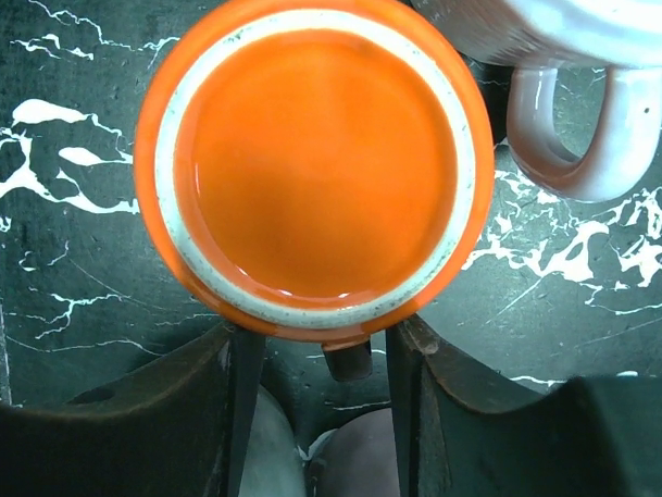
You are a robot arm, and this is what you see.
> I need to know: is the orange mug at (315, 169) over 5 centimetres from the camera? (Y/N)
Y
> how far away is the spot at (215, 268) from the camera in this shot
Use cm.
approx. 10.7 centimetres
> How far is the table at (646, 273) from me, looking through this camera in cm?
approx. 20.3 centimetres
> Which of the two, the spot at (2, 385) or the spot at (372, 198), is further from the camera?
the spot at (2, 385)
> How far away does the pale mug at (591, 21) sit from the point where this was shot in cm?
approx. 9.7 centimetres
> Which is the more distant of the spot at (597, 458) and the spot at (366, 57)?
the spot at (366, 57)
